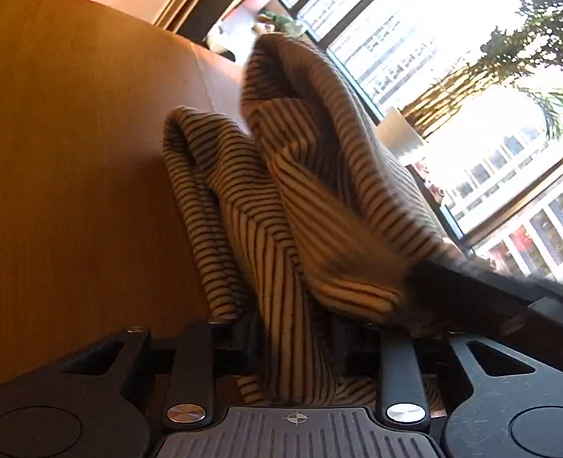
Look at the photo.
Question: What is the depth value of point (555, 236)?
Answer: 1620 mm.

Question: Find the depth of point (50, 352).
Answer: 101 mm.

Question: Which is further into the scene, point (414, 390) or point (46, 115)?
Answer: Point (46, 115).

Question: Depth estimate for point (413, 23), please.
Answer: 2355 mm.

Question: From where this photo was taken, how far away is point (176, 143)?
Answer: 177 mm.

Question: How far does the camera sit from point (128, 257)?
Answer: 148 mm.

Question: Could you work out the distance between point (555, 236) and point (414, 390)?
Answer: 2125 mm.

